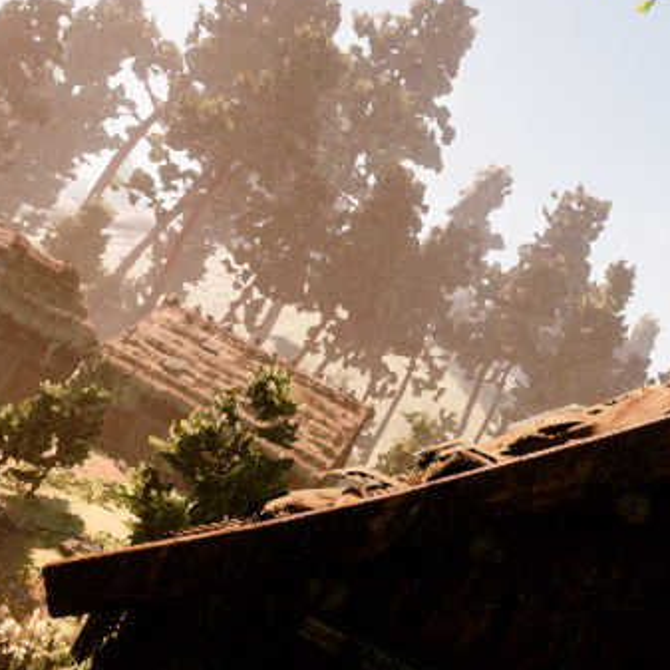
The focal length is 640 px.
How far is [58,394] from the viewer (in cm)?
1847

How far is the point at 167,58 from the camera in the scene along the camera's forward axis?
8203cm

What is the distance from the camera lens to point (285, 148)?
59.2m

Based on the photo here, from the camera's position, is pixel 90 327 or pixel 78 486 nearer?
pixel 78 486

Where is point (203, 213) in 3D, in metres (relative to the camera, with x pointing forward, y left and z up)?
(82.41, 14.84, 14.21)

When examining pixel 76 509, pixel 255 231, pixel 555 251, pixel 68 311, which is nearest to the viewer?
pixel 76 509

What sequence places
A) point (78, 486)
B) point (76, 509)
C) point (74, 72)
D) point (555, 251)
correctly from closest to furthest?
point (76, 509) < point (78, 486) < point (555, 251) < point (74, 72)

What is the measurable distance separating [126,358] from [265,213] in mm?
31237

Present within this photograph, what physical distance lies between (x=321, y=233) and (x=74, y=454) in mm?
44373

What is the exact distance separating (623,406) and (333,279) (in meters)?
60.1

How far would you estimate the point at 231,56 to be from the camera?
7357 cm

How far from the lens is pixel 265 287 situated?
194 ft

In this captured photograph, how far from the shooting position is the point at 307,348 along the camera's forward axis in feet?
205

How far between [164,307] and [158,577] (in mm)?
34285

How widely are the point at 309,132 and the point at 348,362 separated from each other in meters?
22.3

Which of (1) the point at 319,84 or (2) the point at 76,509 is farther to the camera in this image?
(1) the point at 319,84

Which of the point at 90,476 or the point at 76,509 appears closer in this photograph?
the point at 76,509

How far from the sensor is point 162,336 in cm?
3483

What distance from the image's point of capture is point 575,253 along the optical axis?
73.9 metres

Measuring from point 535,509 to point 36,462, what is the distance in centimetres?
1848

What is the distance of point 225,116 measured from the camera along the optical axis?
56.7 meters

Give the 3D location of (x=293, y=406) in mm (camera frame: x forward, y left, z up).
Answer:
(12993, 737, -1466)

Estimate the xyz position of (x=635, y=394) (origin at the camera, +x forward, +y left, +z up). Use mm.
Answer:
(4184, -2129, -419)
